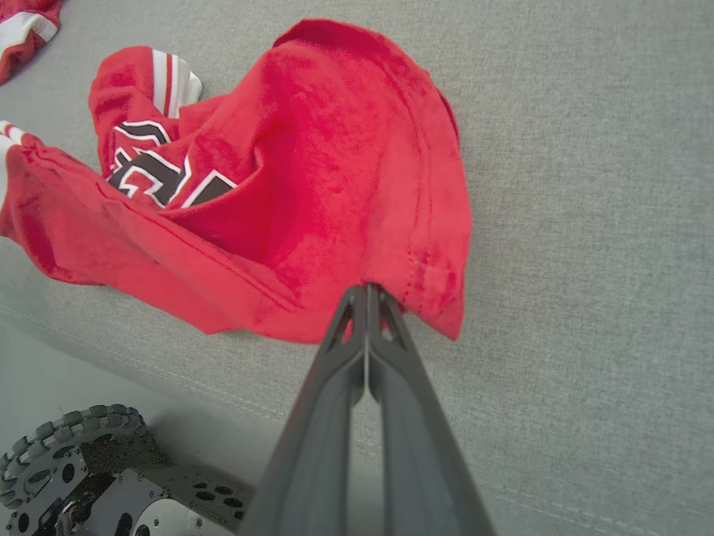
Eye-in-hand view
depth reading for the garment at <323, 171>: 21.2 centimeters.
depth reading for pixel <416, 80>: 19.2 centimeters.
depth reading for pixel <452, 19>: 24.5 centimeters.
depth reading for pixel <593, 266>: 17.9 centimeters.
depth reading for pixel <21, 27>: 38.2 centimeters.
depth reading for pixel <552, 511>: 17.3 centimeters.
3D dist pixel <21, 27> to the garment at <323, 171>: 44.9 centimeters.
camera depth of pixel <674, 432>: 15.8 centimeters.
